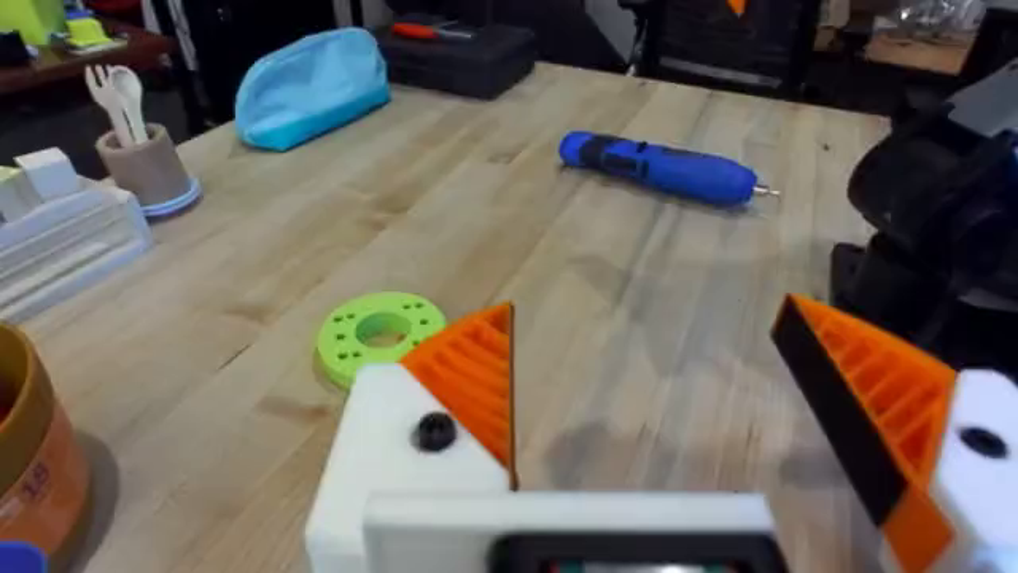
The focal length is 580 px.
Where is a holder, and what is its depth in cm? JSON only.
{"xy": [77, 249], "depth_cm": 46.1}
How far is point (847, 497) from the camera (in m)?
0.326
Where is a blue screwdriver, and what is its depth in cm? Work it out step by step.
Location: (660, 167)
Opposite edges: (560, 146), (776, 194)
Size in the image = √((776 - 560)² + (194 - 146)²) = 221 px
True size ≈ 22.8 cm
Distance = focal length · true size / size in the image = 580 · 22.8 / 221 = 59.8 cm
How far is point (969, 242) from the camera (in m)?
0.307
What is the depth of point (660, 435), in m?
0.357
